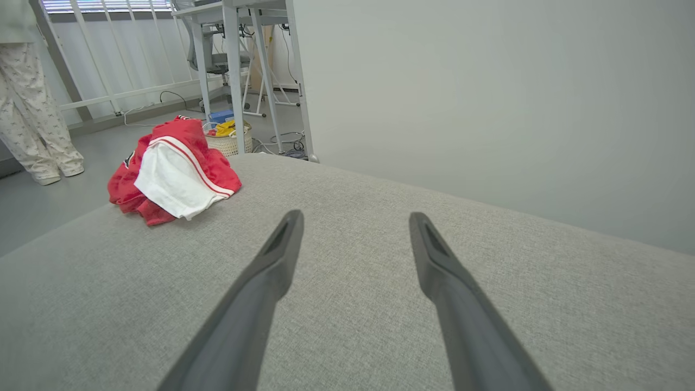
the camera and point column 504, row 222 less than 50 centimeters apart? Answer: Yes.
Where along the depth axis is the garment at column 174, row 168, counting from the camera? Reply in plain English. Answer: Close to 33.7 centimeters.
Of point column 257, row 92 and point column 522, row 48, is the latter farther from the camera? Answer: No.
Estimate how far from the lens point column 418, row 203 is. Reply in plain English. Answer: That's 35.8 centimeters.
Point column 560, row 52 — depth? Reply in plain English. Answer: Depth: 39.8 centimeters.
How far is point column 633, row 65 located from the garment at column 174, row 168? Reply in plain English. Answer: roughly 64.5 centimeters
Point column 299, row 194 closer than 25 centimeters to the lens? Answer: No.
